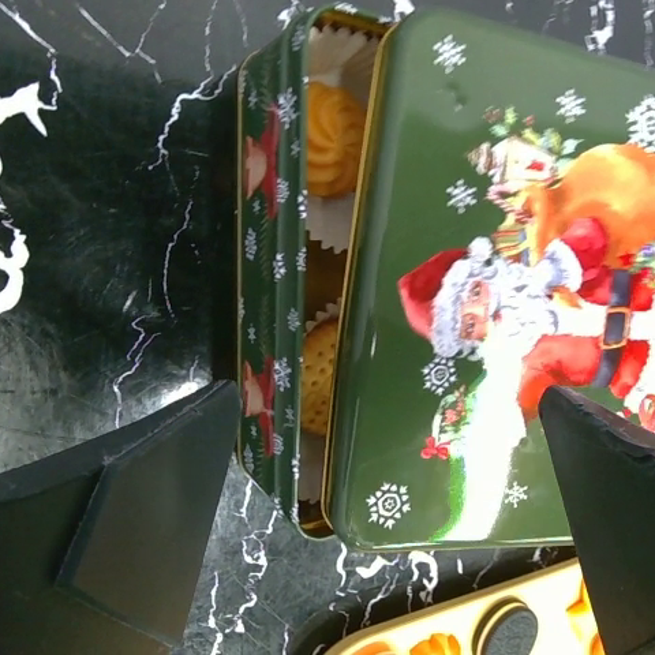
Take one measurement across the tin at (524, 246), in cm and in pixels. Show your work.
Real span ≈ 16.2 cm
Edges: (522, 544), (527, 33)
Apparent span = √((527 - 522)² + (544 - 33)²) = 511 px
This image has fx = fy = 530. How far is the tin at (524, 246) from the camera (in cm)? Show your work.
Distance from the camera = focal length · real span / apparent span = 530 · 16.2 / 511 = 16.8 cm
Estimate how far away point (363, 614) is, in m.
0.267
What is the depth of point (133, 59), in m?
0.173
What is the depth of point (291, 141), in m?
0.154
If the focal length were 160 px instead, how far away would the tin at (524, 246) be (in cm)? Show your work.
Distance from the camera = focal length · real span / apparent span = 160 · 16.2 / 511 = 5.1 cm
